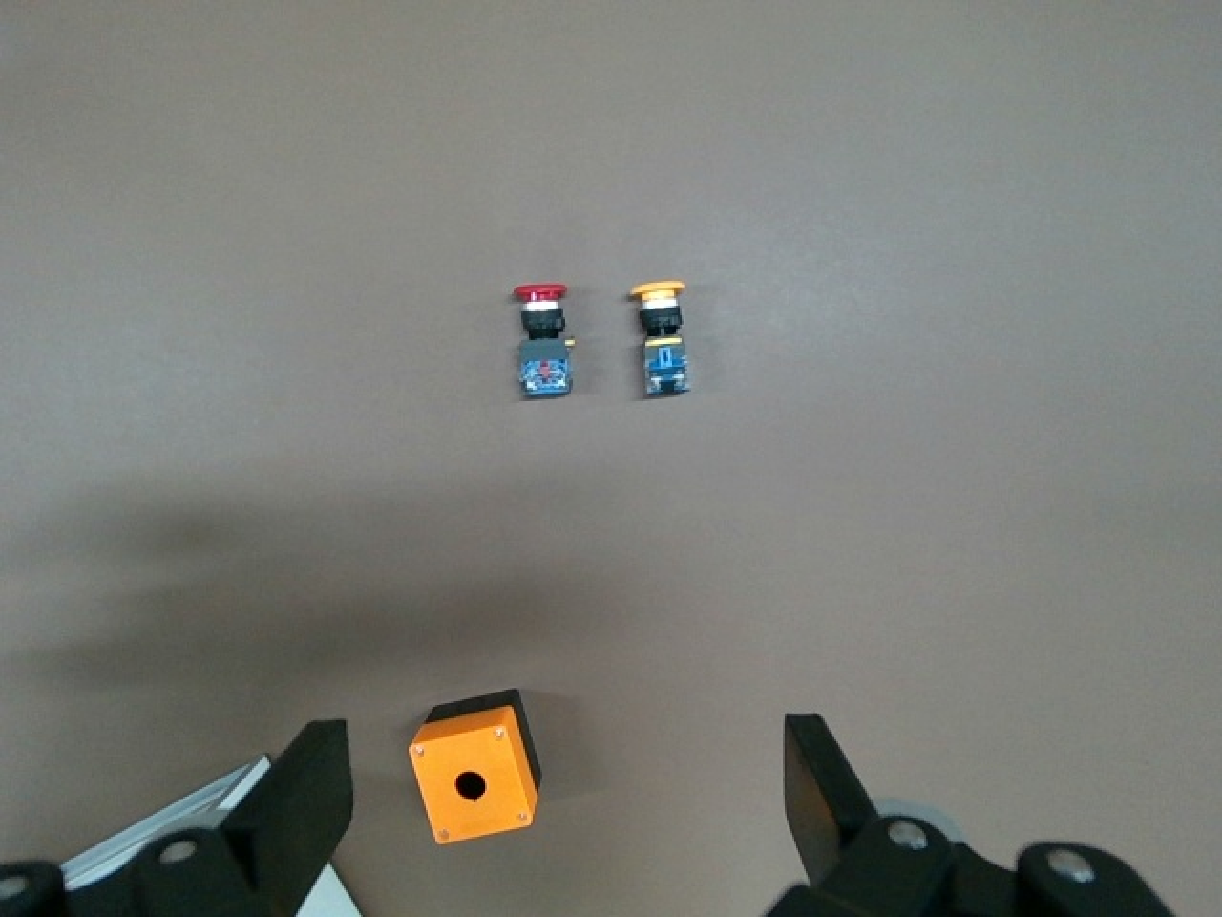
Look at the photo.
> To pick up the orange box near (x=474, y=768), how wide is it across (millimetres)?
Close to 79 millimetres.
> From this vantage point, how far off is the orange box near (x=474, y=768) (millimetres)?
I'd say 516 millimetres.
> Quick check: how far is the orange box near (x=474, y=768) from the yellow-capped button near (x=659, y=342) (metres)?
Roughly 0.324 metres.
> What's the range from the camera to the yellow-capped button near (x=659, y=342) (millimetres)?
Estimated at 506 millimetres.
